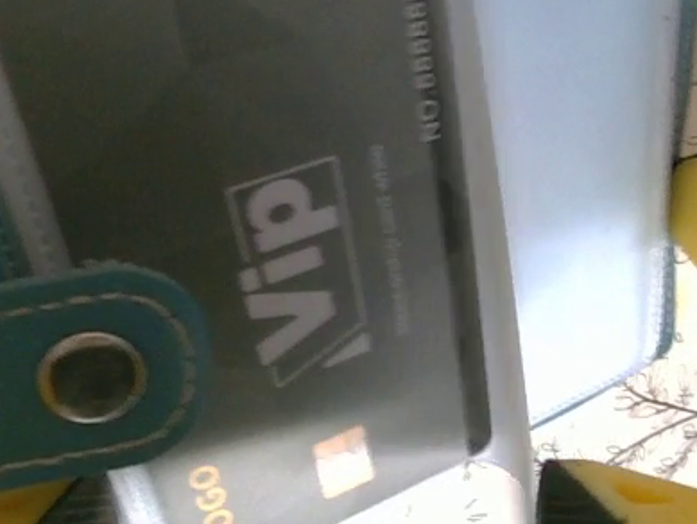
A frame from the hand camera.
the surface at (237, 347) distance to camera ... 9 cm.
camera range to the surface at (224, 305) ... 9 cm.
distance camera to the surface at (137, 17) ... 7 cm.
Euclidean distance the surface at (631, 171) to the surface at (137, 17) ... 10 cm.
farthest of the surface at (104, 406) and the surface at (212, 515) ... The surface at (212, 515).
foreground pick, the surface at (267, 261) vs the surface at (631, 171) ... The surface at (267, 261).
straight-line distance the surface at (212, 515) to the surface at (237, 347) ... 3 cm.
